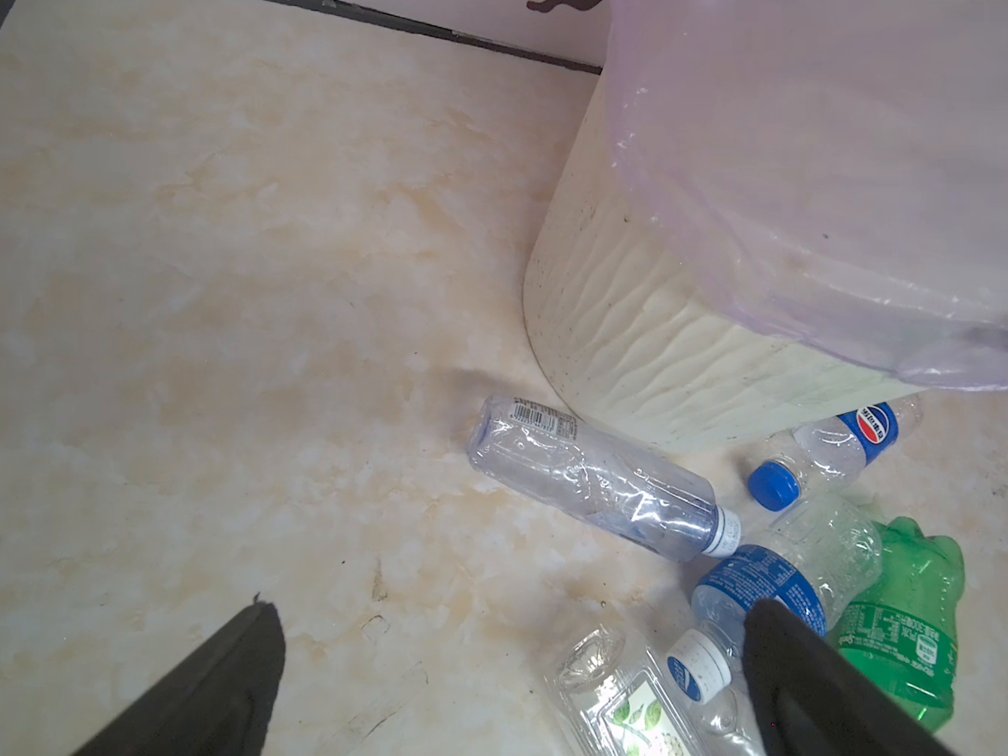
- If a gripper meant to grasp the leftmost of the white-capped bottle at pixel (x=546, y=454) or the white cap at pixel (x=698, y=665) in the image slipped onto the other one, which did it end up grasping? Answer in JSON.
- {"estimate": "the white cap"}
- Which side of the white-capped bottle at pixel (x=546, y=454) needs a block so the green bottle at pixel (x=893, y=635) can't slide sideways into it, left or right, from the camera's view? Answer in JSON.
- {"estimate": "right"}
